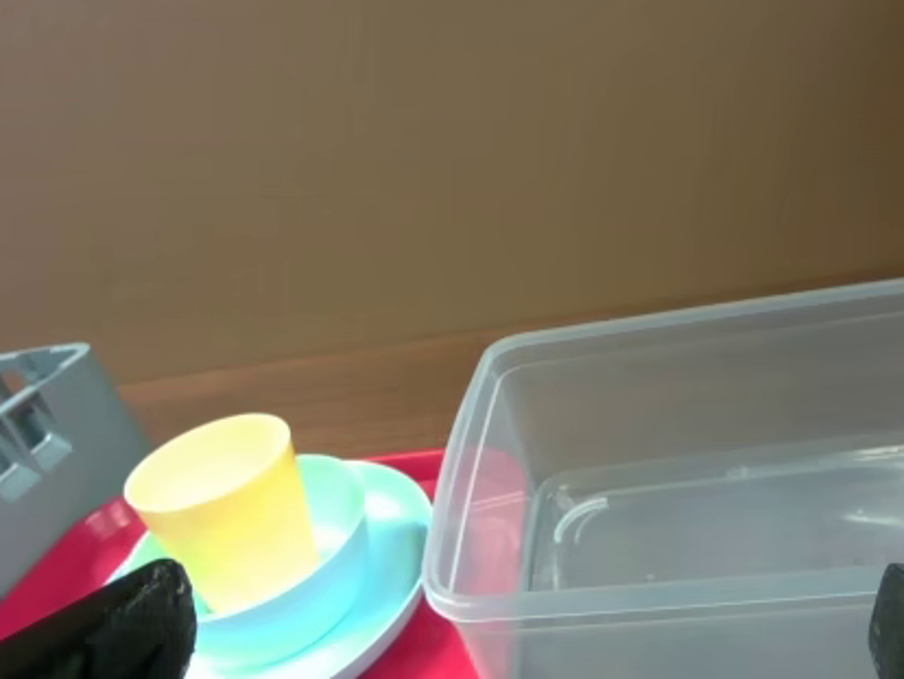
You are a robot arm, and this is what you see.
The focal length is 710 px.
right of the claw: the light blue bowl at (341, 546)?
No

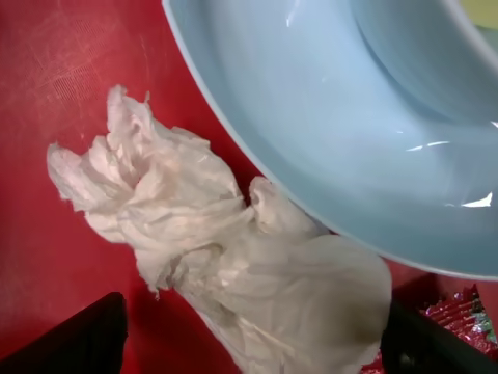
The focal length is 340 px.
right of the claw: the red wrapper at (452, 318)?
Yes

